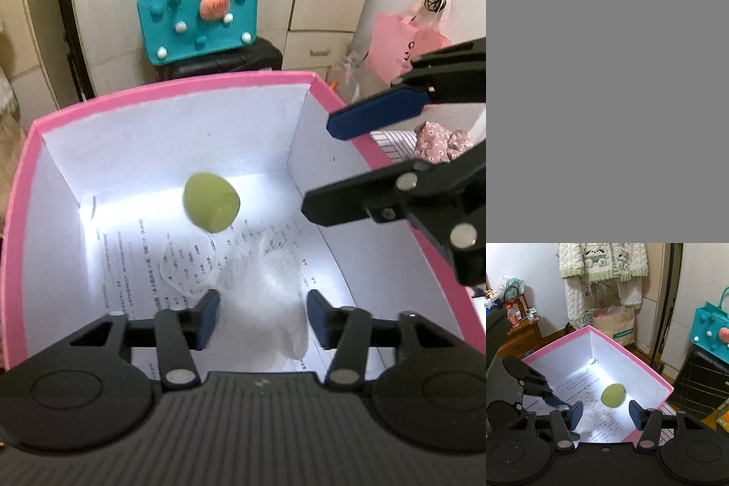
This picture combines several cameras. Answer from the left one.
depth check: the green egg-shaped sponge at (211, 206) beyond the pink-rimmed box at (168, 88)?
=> Yes.
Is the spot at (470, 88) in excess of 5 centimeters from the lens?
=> Yes.
